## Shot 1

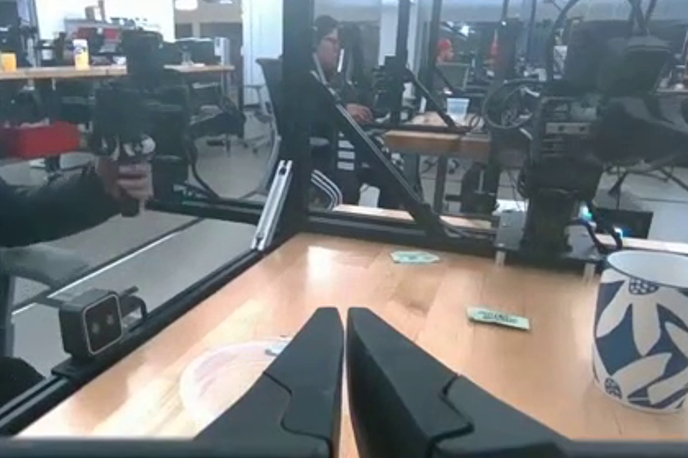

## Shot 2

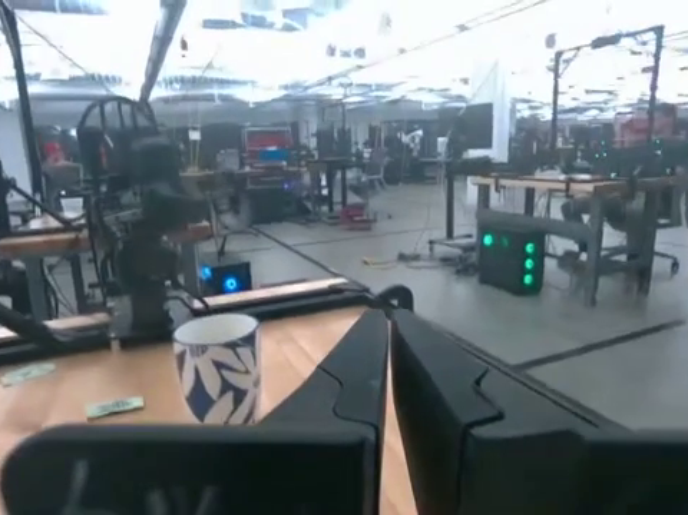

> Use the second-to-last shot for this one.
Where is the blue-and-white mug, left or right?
right
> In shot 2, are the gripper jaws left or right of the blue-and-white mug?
right
